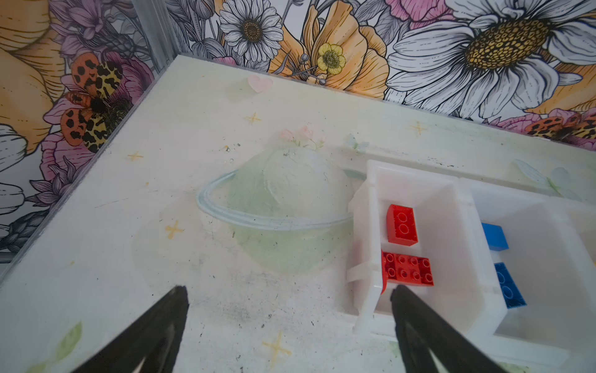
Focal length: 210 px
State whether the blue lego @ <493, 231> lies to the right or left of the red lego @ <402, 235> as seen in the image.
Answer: right
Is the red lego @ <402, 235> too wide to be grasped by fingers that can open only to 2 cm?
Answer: yes
